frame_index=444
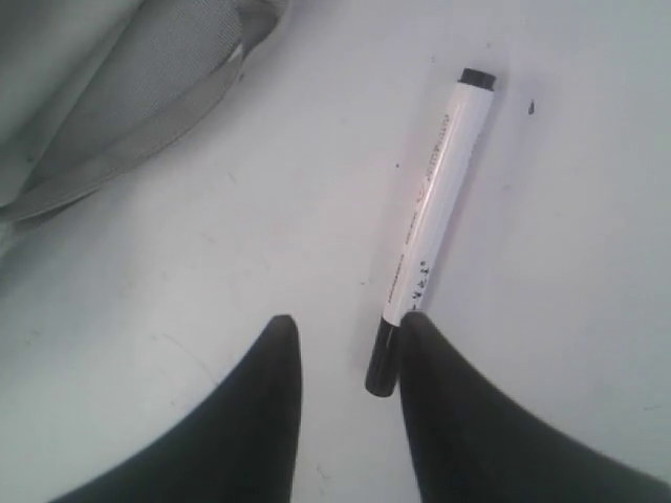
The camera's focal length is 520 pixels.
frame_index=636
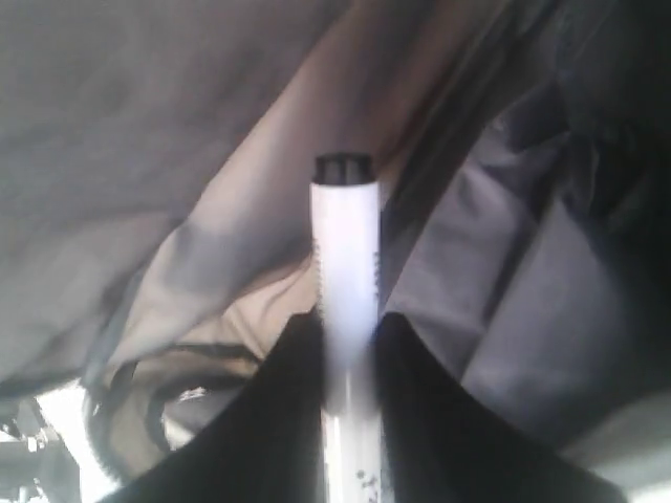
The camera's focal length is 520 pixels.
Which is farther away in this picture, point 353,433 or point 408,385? point 353,433
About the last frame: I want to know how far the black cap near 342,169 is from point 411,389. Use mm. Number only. 43
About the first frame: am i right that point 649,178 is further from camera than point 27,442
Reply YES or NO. NO
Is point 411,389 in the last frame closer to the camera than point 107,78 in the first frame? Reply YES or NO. YES
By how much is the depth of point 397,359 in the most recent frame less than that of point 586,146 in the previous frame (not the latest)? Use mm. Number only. 108
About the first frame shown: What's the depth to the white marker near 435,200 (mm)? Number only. 213
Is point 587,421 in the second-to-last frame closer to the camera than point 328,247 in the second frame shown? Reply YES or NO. NO
